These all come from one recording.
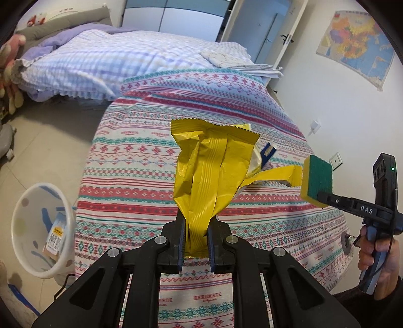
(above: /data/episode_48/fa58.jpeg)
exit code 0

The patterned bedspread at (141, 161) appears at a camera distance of 10.9 in.
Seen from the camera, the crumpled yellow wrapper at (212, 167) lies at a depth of 4.0 in.
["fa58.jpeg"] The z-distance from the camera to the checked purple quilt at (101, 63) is 15.8 in.
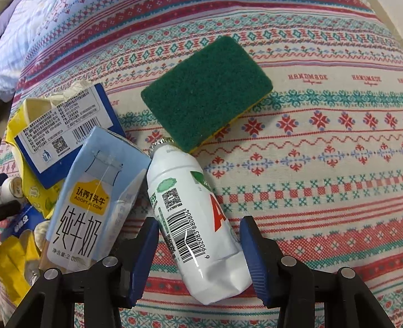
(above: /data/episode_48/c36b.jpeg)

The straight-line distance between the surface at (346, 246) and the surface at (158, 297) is 6.2 in.
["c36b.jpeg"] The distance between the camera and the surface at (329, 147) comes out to 4.7 in.
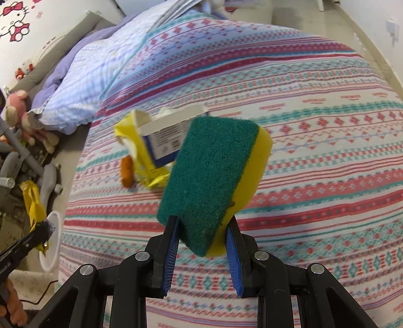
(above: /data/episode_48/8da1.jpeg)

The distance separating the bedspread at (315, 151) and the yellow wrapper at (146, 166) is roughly 9.1 in.
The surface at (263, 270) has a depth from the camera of 2.4 in.
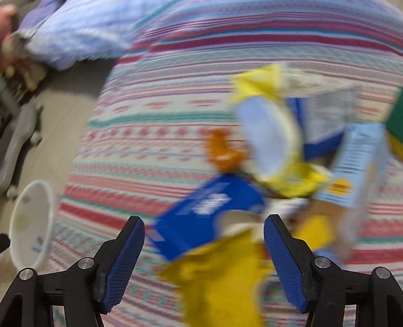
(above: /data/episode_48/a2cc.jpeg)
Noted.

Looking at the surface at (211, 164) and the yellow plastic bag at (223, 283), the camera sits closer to the yellow plastic bag at (223, 283).
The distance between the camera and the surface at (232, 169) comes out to 7.4 in.
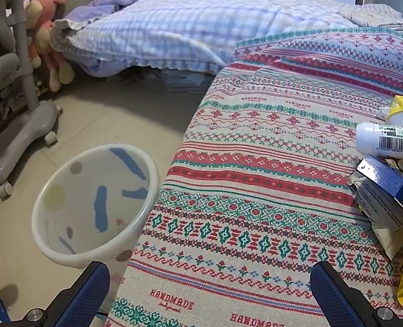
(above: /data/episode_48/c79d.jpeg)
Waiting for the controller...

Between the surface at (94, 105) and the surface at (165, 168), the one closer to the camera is the surface at (165, 168).
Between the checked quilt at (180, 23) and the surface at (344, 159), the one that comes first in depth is the surface at (344, 159).
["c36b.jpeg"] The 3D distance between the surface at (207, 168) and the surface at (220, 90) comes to 2.2 in.
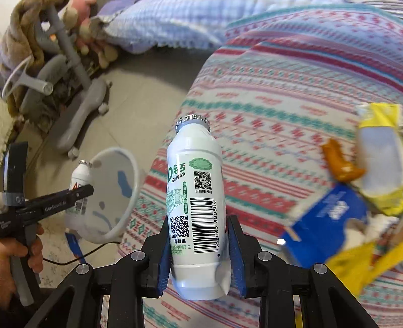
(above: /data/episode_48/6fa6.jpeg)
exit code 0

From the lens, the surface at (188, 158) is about 4.0 in away.
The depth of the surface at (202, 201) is 3.7 in.
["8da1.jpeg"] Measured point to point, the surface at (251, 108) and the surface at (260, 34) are 7.0 in apart.
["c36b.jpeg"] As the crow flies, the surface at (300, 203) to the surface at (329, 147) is 1.9 in.
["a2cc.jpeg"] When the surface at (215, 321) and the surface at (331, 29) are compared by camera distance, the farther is the surface at (331, 29).
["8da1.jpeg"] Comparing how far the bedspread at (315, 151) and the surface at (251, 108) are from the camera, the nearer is the bedspread at (315, 151).
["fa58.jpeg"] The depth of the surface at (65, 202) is 7.6 in.
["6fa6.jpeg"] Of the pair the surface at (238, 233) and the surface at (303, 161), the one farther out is the surface at (303, 161).
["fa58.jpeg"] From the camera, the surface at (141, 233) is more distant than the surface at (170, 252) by 5.2 in.
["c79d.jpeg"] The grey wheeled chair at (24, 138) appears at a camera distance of 34.9 in.
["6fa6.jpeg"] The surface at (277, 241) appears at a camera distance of 5.6 in.
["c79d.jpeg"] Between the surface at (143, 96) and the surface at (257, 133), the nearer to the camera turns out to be the surface at (257, 133).
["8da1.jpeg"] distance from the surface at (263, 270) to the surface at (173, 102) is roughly 13.0 in
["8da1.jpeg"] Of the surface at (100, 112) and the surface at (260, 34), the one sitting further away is the surface at (100, 112).
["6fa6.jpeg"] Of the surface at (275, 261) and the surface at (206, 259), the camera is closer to the surface at (275, 261).
